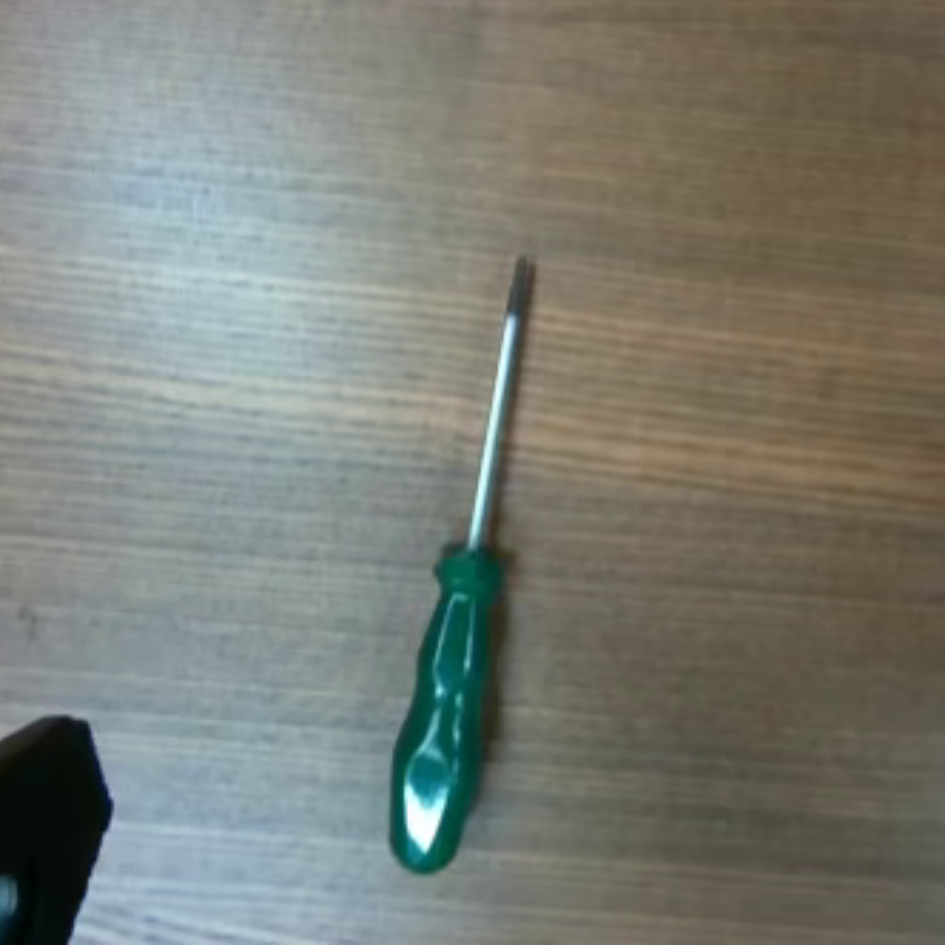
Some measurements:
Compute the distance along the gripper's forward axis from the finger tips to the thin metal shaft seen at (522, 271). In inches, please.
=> 5.1 inches.
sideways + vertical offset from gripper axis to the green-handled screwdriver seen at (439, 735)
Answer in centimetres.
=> Left: 2.2 centimetres and down: 7.4 centimetres.
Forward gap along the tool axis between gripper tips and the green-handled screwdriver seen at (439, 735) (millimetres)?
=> 80 millimetres.
